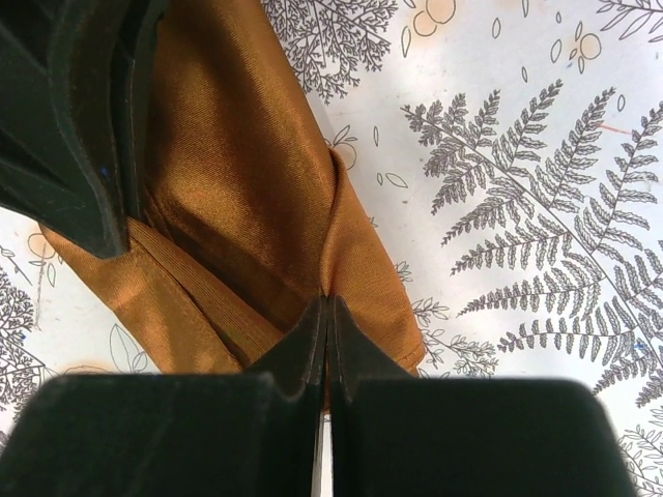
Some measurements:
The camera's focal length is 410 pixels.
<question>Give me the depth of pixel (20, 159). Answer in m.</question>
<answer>Maybe 0.105 metres.</answer>
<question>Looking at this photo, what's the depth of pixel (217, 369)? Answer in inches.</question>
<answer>Estimated at 6.2 inches.</answer>
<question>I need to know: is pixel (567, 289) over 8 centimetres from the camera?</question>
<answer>yes</answer>
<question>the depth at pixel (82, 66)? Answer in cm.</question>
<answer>Pixel (82, 66) sits about 7.4 centimetres away.</answer>
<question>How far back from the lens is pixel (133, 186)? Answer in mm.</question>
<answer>Estimated at 130 millimetres.</answer>
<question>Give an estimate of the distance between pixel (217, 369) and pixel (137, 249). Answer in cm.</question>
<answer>5.5 centimetres</answer>
